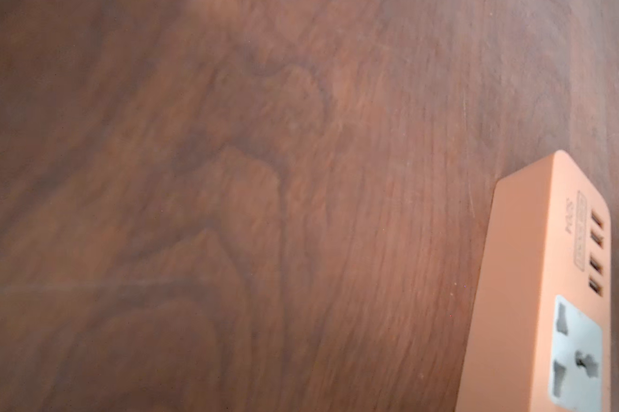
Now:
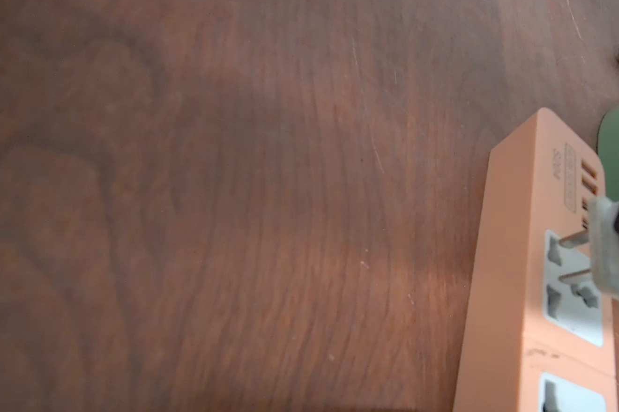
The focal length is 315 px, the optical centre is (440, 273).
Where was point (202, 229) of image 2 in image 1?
[344, 243]
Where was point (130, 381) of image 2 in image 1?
[281, 369]
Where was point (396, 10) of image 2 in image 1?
[497, 72]
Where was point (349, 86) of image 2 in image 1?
[458, 135]
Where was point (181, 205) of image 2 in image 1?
[331, 219]
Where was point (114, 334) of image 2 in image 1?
[274, 326]
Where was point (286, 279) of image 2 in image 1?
[397, 299]
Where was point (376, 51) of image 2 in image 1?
[480, 107]
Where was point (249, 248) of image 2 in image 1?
[374, 267]
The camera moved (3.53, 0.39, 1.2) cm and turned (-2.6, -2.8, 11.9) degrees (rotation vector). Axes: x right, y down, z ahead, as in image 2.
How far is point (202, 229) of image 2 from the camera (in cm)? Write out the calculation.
In image 1: (344, 243)
Lens distortion: small
Corrected for the turn = (344, 243) rotated by (2.6, 2.8, -11.9) degrees = (355, 248)
Parallax in x = 355 − 202 = 153 px
Pixels from centre = 355 − 440 = -85 px
Depth = (focal length × move right − pixels from centre × move ahead) / parallax = (315 × 3.53 − (-85) × 1.2) / 153 = (1111.95 − (-102)) / 153 = 1213.95 / 153 = 7.9 cm
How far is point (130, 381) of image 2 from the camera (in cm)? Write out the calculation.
In image 1: (281, 369)
Lens distortion: small, but non-square pixels can throw off triangulation
Estimated depth ≈ 6.5 cm
